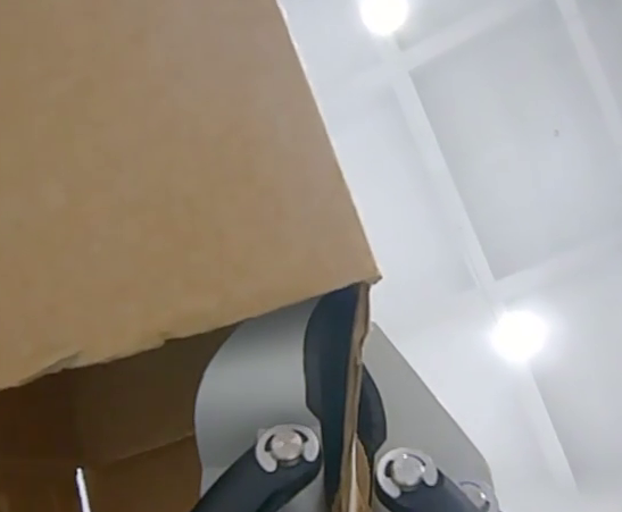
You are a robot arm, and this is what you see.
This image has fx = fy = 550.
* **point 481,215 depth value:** 4.840 metres
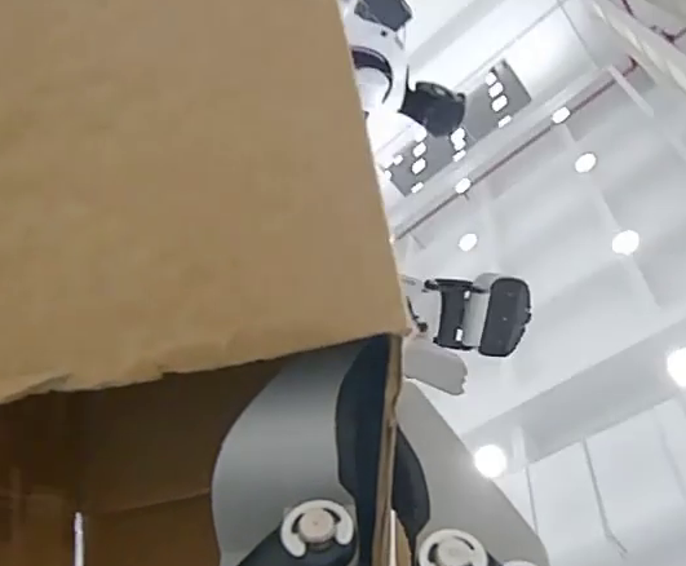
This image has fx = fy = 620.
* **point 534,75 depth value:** 9.102 metres
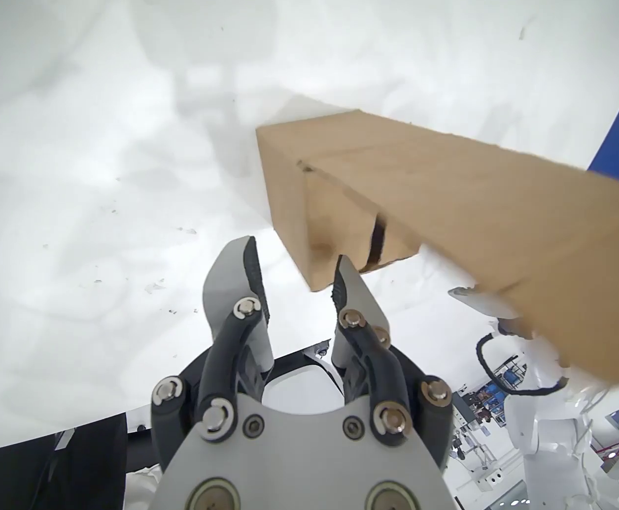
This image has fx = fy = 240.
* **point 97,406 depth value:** 0.260 metres
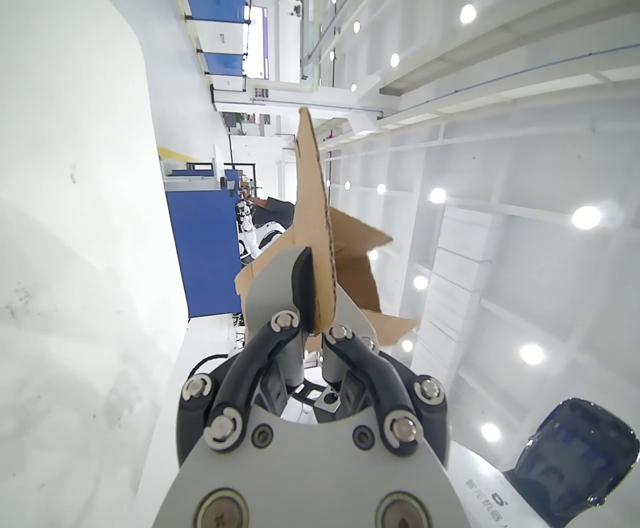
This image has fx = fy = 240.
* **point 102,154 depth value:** 0.274 metres
